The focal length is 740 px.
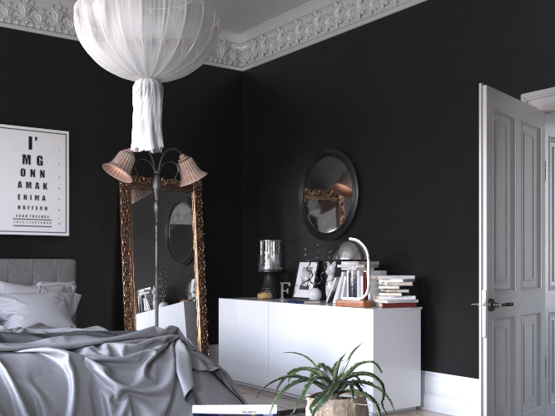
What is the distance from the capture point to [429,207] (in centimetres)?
634

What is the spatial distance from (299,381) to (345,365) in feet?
0.74

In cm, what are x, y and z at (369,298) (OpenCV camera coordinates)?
(80, 79, 638)

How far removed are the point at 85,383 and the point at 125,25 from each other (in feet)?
7.44

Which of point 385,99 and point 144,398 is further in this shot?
point 385,99

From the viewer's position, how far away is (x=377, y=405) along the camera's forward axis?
8.43 feet

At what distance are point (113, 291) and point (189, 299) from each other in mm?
842

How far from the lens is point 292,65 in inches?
317

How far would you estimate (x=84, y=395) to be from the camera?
460cm

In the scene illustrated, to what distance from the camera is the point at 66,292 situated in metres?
7.19

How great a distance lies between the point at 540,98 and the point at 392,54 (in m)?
1.70

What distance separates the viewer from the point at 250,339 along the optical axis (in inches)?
288

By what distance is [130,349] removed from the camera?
5048 mm

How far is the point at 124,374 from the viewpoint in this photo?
4831 millimetres

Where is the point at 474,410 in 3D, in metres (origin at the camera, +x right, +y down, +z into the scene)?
(1.57, 1.61, 5.77)

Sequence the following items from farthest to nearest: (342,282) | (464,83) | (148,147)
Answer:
(342,282), (464,83), (148,147)

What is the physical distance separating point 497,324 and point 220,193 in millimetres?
4470

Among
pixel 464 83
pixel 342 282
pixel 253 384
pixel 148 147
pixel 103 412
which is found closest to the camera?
pixel 148 147

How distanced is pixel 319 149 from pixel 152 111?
3.79 meters

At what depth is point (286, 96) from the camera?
8.12 meters

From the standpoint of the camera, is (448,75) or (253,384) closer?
(448,75)

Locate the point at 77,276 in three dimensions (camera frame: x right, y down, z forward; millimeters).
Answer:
(-2034, 700, 7503)

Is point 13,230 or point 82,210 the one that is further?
point 82,210
